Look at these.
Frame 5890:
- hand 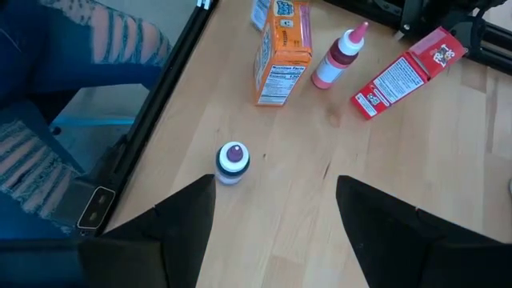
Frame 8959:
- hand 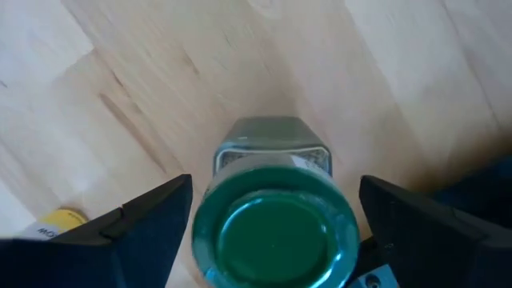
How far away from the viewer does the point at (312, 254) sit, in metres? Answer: 0.069
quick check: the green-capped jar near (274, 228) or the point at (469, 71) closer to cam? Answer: green-capped jar near (274, 228)
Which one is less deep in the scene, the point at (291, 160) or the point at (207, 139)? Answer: point at (291, 160)
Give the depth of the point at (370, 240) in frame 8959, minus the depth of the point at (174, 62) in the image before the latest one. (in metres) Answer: -0.182
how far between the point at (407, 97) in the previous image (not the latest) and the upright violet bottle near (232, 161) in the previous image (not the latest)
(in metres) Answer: 0.326
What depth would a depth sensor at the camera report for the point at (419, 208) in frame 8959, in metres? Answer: 0.074
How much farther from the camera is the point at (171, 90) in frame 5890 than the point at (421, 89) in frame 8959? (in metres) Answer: 0.202
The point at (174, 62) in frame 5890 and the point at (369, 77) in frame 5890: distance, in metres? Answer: 0.300
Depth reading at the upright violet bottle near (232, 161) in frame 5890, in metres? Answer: 0.241
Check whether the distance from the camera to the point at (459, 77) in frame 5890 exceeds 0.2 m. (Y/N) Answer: Y
